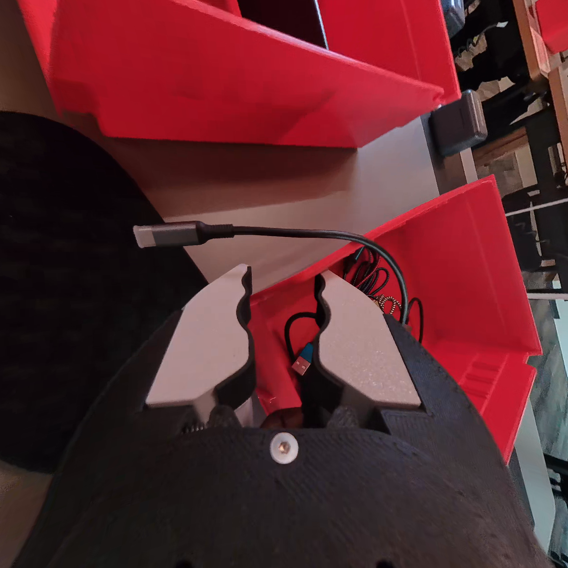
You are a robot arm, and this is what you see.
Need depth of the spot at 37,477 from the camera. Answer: Depth: 123 mm.
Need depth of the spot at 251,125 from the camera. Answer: Depth: 177 mm.
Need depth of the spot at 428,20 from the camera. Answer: Depth: 213 mm.
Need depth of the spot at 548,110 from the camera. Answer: Depth: 1110 mm.
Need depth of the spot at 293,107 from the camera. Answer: Depth: 166 mm.
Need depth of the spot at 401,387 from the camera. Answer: Depth: 66 mm.
